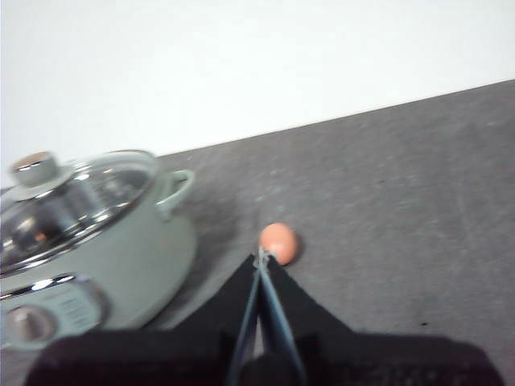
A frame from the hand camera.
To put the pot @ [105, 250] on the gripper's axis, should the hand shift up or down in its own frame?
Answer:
Down
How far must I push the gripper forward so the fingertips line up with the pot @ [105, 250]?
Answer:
179mm
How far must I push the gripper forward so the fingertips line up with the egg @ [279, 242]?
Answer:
247mm
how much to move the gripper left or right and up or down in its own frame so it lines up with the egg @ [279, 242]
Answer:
Right: 18mm, then down: 130mm
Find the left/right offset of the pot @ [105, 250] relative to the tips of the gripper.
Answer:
Left: 146mm
